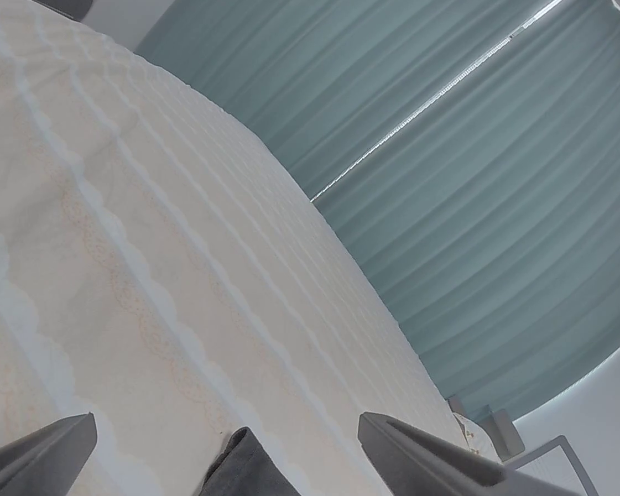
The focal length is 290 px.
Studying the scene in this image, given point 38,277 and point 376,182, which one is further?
point 376,182

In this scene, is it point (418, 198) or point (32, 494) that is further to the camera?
point (418, 198)

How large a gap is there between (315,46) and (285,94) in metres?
0.313

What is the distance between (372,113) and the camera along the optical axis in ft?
4.625

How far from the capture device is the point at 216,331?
0.566 ft

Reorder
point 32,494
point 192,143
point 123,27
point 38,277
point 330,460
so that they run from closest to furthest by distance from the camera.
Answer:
point 32,494
point 38,277
point 330,460
point 192,143
point 123,27

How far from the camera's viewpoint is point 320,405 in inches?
9.03

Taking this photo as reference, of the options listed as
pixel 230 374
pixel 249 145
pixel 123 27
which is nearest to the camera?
pixel 230 374

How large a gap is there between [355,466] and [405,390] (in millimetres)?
388

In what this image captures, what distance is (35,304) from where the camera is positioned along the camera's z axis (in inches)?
3.08

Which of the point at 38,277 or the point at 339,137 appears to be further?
the point at 339,137

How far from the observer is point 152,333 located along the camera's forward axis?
0.126 meters

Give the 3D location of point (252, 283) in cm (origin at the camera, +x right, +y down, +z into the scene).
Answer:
(-5.2, 3.3, 25.9)

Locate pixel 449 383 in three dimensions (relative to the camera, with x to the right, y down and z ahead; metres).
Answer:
(0.817, 0.715, 1.493)

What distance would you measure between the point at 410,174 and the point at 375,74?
52.3 centimetres

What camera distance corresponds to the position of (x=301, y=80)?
56.84 inches

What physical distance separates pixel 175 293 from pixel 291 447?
5.02 inches

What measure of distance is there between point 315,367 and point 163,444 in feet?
0.614

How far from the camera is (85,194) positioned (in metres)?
0.139

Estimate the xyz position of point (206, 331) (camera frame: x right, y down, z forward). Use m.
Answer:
(-0.062, 0.052, 0.164)

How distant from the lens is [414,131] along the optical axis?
138.5 cm

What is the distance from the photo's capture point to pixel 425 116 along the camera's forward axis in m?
1.367

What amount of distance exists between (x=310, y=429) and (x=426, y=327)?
4.716 ft
